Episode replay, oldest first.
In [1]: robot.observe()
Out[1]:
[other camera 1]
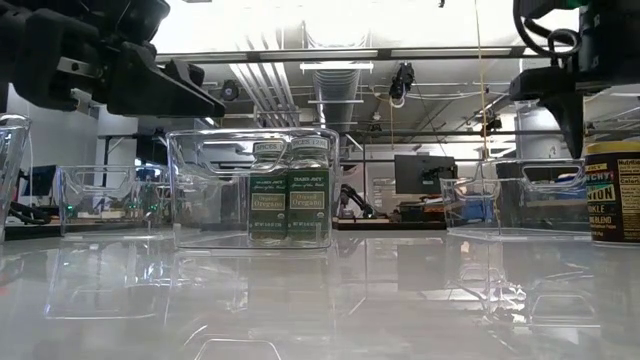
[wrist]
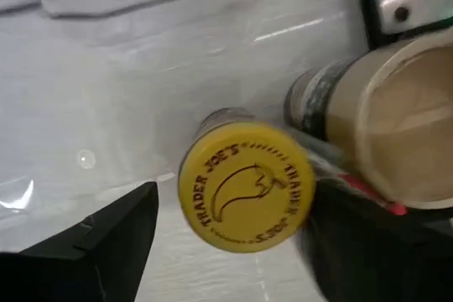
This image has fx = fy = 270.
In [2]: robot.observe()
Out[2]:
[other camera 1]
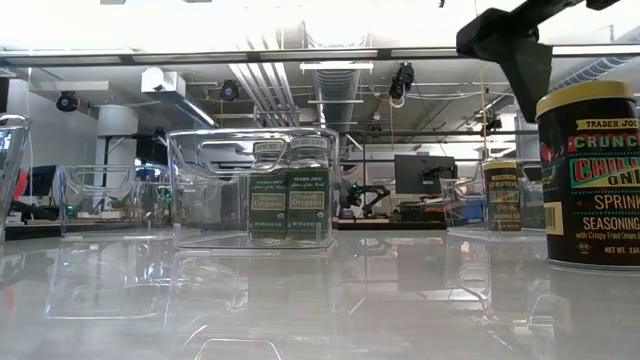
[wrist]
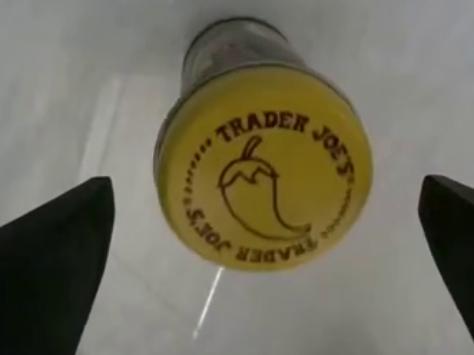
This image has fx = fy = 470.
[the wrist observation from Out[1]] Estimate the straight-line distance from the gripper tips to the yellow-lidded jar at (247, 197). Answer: 0.014 meters
